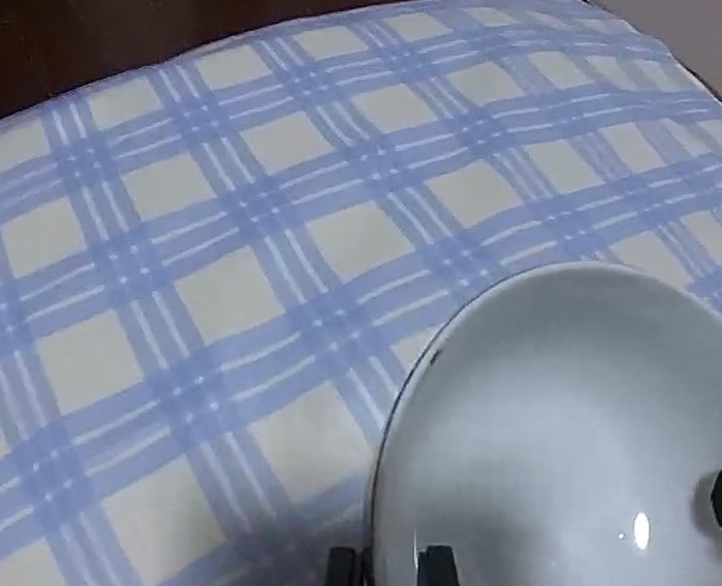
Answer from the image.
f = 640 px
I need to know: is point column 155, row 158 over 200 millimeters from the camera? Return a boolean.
True
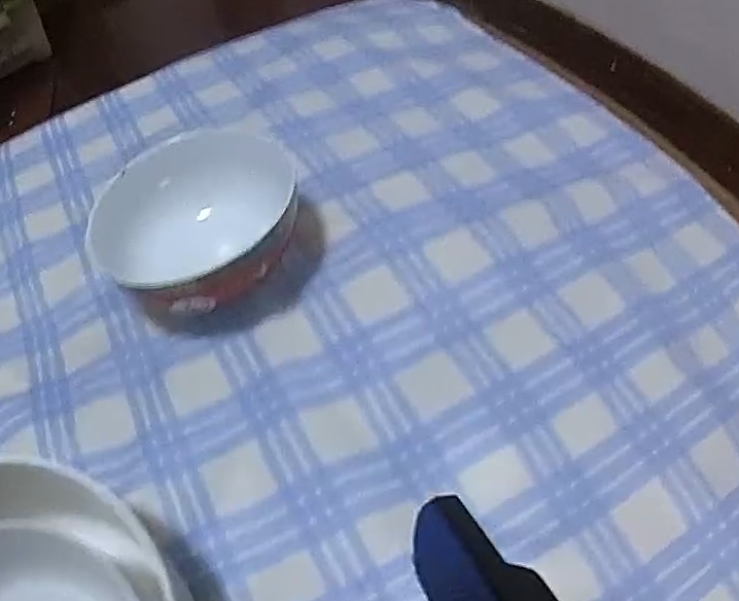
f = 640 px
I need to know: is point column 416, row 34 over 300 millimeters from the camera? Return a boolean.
True
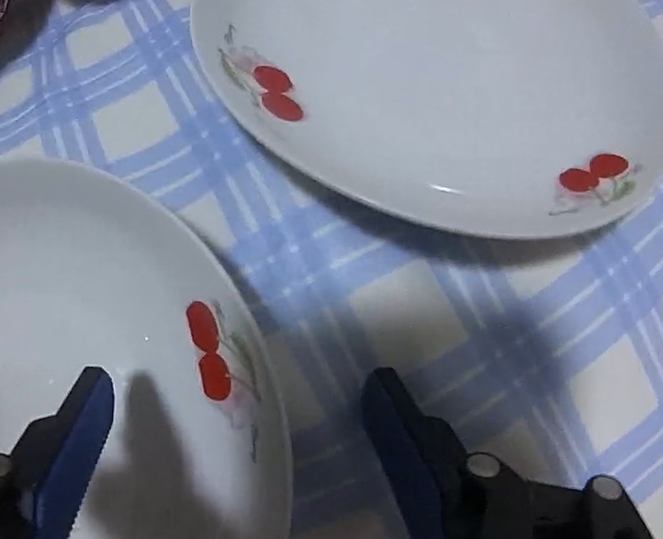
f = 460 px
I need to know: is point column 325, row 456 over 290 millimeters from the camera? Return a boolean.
False
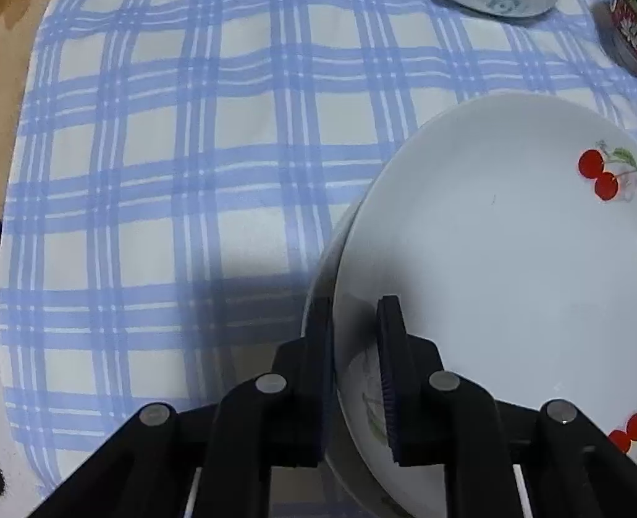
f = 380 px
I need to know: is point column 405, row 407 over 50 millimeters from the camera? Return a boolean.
True
